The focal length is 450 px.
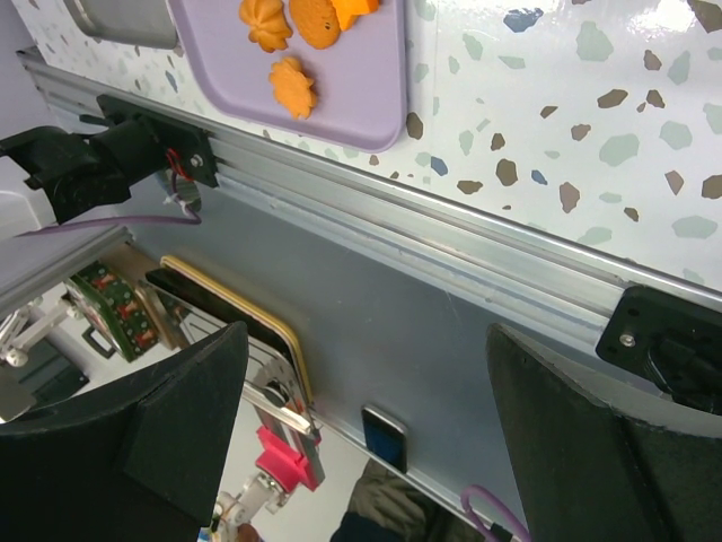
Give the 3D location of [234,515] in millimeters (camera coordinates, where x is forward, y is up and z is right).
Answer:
(939, -506, -290)

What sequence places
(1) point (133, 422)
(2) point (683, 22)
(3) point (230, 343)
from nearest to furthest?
1. (1) point (133, 422)
2. (3) point (230, 343)
3. (2) point (683, 22)

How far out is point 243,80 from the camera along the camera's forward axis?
1.221ft

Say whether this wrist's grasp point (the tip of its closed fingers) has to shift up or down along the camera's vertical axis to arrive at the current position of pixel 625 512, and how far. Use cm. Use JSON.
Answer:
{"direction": "down", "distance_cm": 1.9}

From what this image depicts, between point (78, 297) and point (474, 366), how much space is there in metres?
0.744

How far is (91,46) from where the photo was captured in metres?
0.491

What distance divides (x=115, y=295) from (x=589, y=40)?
2.569 feet

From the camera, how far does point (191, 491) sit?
3.99 inches

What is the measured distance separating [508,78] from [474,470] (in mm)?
483

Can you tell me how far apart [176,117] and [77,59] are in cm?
18.0

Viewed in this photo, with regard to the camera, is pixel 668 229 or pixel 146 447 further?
pixel 668 229

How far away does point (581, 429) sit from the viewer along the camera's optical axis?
8.2 centimetres

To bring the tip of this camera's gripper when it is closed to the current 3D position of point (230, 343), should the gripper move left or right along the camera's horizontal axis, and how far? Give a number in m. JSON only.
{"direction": "left", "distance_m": 0.040}

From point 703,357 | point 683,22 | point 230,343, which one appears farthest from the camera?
point 703,357

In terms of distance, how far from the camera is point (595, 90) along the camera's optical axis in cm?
22.3

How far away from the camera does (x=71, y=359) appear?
8.433ft

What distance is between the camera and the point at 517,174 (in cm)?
27.9

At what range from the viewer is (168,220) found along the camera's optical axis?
645mm

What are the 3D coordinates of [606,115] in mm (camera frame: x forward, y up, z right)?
(227, 84, 122)

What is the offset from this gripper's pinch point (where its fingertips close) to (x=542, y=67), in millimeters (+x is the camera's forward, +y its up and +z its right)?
(82, 129, 92)

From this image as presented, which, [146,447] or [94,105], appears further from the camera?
[94,105]

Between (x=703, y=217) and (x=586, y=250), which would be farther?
(x=586, y=250)

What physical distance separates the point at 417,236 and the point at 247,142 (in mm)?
195

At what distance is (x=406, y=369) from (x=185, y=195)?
1.167ft

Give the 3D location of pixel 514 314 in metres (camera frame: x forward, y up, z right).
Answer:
(0.351, -0.029, 0.115)

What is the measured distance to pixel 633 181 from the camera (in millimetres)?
239

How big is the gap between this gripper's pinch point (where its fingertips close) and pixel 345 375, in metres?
0.485
